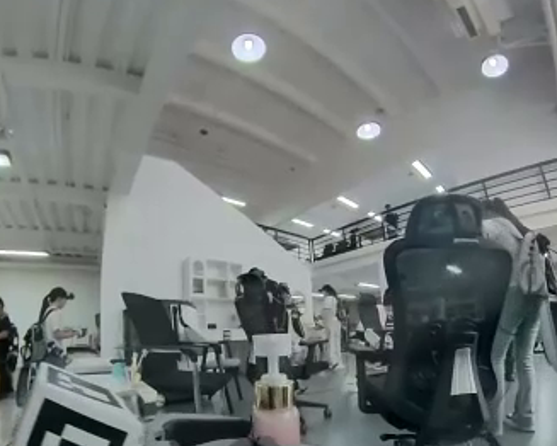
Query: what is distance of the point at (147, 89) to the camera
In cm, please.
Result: 181.3 cm
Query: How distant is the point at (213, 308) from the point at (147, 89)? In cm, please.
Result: 319.3 cm
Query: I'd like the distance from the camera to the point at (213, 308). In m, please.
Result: 3.921 m
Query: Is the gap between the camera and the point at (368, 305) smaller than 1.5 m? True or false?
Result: false
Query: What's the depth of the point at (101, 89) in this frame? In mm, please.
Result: 1732 mm
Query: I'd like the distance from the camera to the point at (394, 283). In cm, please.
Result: 85.5 cm
